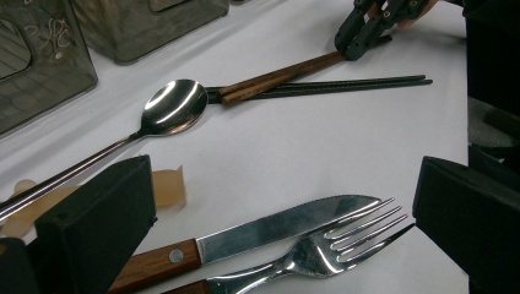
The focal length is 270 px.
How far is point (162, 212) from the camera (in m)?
0.138
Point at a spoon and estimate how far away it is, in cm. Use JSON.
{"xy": [174, 108], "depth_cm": 17.6}
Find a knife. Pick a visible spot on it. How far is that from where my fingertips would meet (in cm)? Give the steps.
Where the fingertips would meet: at (282, 164), depth ≈ 11.4 cm
Knife: at (178, 259), depth ≈ 11.9 cm
Ahead = object depth - fingertip depth = 11.9 - 11.4 = 0.5 cm
Right of the fingertips ≈ -4.6 cm
Down from the fingertips ≈ 4.3 cm
Distance = √(ahead² + right² + down²) = √(0.5² + (-4.6)² + 4.3²) = 6.3 cm
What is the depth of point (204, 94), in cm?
18.7
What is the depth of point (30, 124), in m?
0.162
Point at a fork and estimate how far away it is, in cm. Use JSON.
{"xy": [318, 259], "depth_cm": 12.9}
